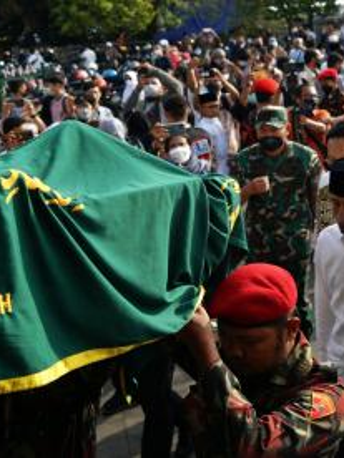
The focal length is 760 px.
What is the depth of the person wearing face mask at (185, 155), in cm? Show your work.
Endpoints: (173, 133), (206, 173)
Actual span: about 35.6 cm
Apparent span = sqrt((206 - 173)^2 + (173 - 133)^2) = 52 px
Depth = focal length * actual span / apparent span = 760 * 35.6 / 52 = 520.3 cm
